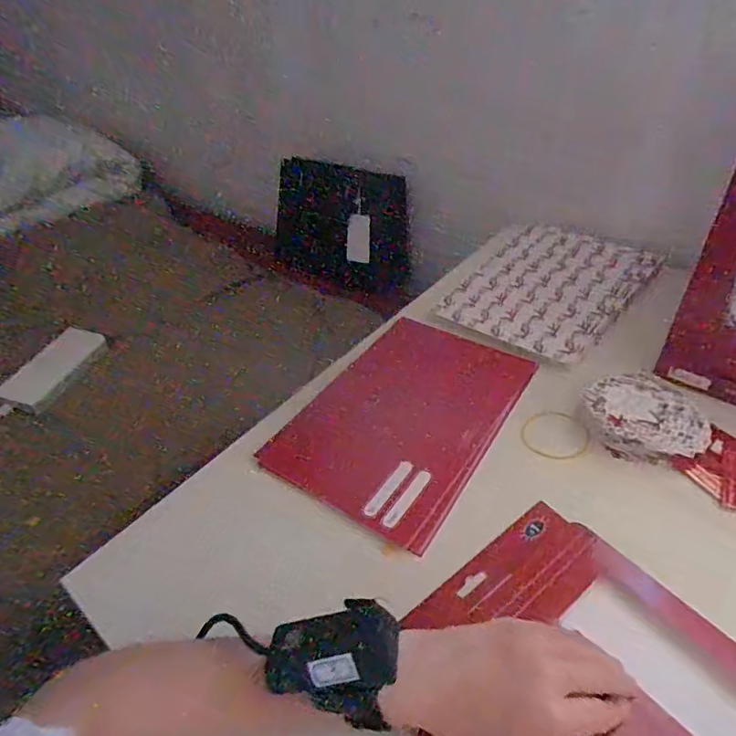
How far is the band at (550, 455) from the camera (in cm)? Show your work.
Edge pixels: (519, 437), (588, 437)
Actual size ≈ 6.5 cm
Size in pixels = 588 - 519 = 69 px
Focal length ≈ 520 px
Depth = focal length × actual size / size in pixels = 520 × 6.5 / 69 = 49.0 cm
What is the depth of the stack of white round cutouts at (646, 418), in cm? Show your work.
Edge pixels: (585, 423), (710, 423)
Actual size ≈ 11.4 cm
Size in pixels = 710 - 585 = 125 px
Depth = focal length × actual size / size in pixels = 520 × 11.4 / 125 = 47.4 cm
